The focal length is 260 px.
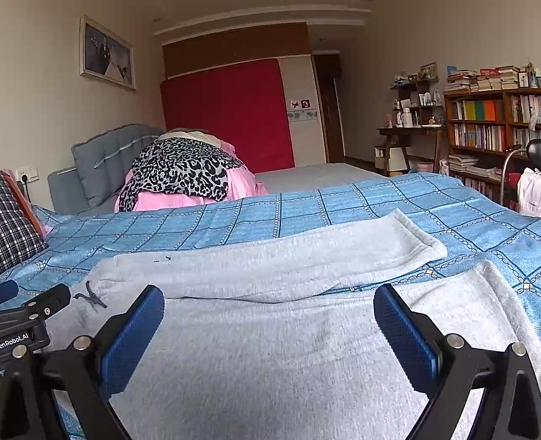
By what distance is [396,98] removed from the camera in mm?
3156

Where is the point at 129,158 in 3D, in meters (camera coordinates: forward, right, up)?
(1.824, -1.131, 0.492)

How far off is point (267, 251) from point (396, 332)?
0.426 metres

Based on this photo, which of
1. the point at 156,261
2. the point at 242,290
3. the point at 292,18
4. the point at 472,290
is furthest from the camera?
the point at 292,18

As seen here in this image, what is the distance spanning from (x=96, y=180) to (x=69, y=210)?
0.877 ft

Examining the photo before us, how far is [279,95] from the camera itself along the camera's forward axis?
135.73 inches

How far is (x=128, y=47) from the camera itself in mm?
2182

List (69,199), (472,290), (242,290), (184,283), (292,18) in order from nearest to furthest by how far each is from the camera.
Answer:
(472,290) < (242,290) < (184,283) < (69,199) < (292,18)

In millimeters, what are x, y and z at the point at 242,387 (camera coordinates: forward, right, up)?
(211, -26, -160)

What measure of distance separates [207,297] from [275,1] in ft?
14.055

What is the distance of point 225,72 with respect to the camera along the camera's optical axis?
3.357 m

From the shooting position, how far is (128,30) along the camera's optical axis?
210.6 centimetres

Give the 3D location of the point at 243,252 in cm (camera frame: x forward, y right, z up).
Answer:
(50.9, -5.3, -6.4)

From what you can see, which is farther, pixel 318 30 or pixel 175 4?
pixel 318 30

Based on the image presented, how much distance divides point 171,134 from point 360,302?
2.255 m

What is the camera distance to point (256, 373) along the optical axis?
0.226m

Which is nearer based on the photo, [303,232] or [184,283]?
[184,283]

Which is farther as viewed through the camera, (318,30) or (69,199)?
(318,30)

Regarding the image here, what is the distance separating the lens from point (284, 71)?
353.6 centimetres

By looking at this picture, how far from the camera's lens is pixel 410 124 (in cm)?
269.8

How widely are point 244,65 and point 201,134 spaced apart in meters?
1.780

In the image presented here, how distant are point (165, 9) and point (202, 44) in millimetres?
966

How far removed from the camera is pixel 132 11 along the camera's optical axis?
6.894 feet
